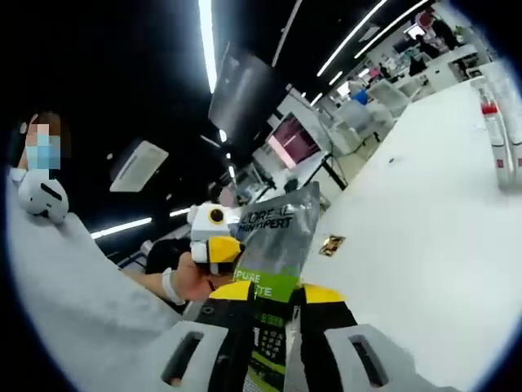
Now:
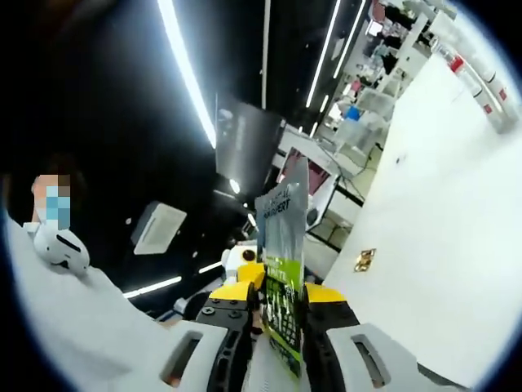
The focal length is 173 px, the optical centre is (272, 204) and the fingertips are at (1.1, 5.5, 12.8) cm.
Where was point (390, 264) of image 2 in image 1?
[357, 255]
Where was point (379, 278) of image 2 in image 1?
[344, 265]
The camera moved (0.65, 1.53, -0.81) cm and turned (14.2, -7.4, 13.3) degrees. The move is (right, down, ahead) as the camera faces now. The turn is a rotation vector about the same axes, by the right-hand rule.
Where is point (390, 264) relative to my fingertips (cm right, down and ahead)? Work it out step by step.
Same point in image 1: (357, 255)
Lens distortion: too large to triangulate
Depth ~ 26.4 cm
Right of the camera ~ 22.9 cm
Down from the camera ~ 11.5 cm
Offset = (right, down, depth) - fingertips = (22.9, 11.5, 26.4) - (1.1, 5.5, 12.8) = (21.8, 6.0, 13.6) cm
Between the fingers? no
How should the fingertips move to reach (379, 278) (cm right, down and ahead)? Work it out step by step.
Same point in image 1: (344, 265)
Lens distortion: too large to triangulate
Depth ~ 27.0 cm
Right of the camera ~ 21.1 cm
Down from the camera ~ 14.4 cm
Offset = (right, down, depth) - fingertips = (21.1, 14.4, 27.0) - (1.1, 5.5, 12.8) = (20.0, 8.9, 14.2) cm
Between the fingers? no
